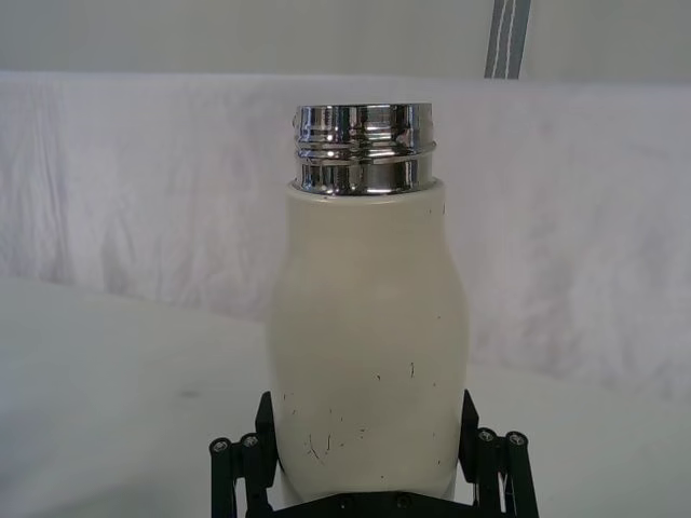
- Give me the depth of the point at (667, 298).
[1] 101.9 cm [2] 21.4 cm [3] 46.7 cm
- [3] 46.7 cm
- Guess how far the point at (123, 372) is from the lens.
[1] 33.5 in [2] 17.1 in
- [2] 17.1 in
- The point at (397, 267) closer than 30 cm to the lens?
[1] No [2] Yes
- [2] Yes
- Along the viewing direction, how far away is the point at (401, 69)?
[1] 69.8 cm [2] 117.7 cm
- [1] 69.8 cm
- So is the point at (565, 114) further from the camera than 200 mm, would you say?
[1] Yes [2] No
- [1] Yes
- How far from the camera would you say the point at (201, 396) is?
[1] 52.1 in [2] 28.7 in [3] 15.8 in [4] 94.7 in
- [3] 15.8 in
